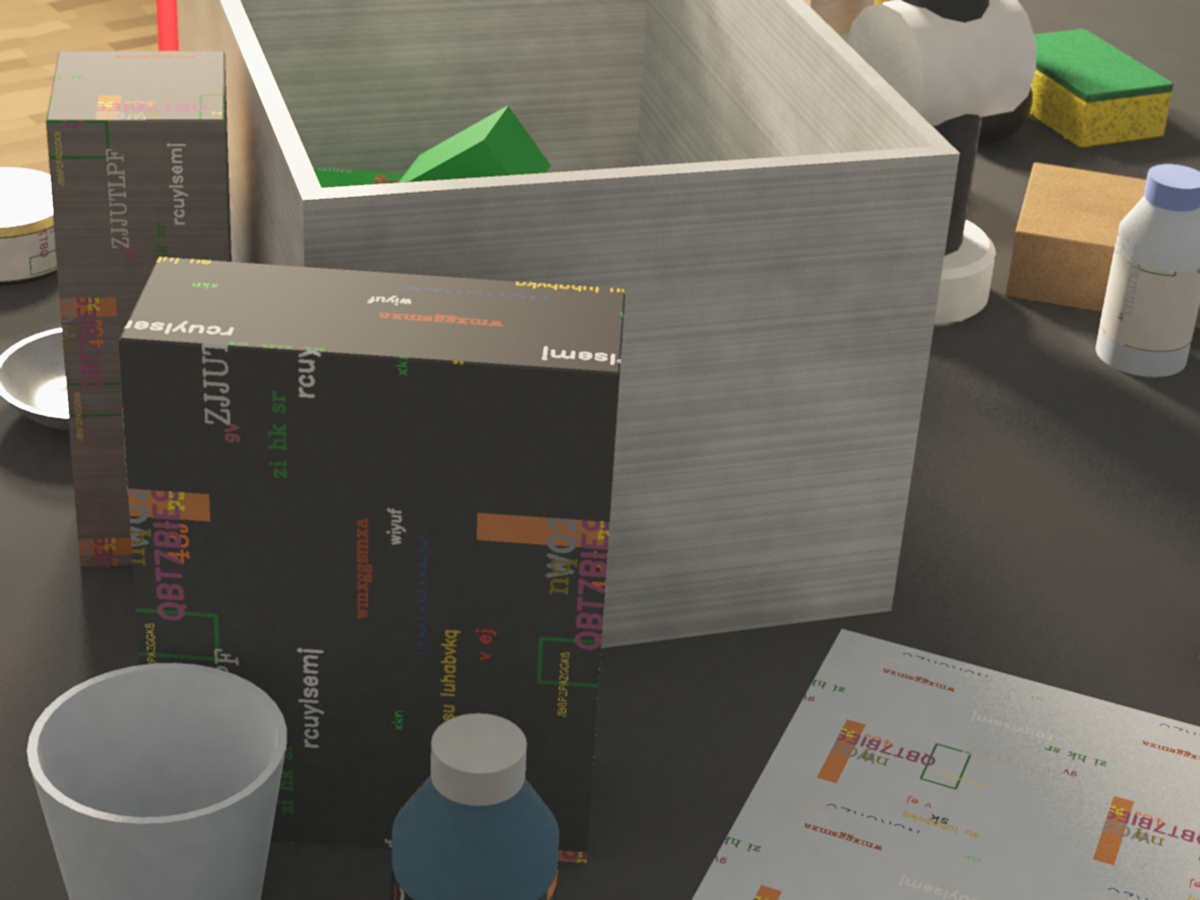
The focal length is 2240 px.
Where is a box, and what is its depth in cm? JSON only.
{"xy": [378, 517], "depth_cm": 76.6}
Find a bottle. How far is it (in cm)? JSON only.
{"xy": [475, 821], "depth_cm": 70.4}
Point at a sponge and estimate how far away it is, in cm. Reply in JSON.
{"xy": [1096, 91], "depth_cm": 144.4}
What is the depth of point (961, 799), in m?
0.89
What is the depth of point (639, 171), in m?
0.85
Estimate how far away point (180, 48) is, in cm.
116.1
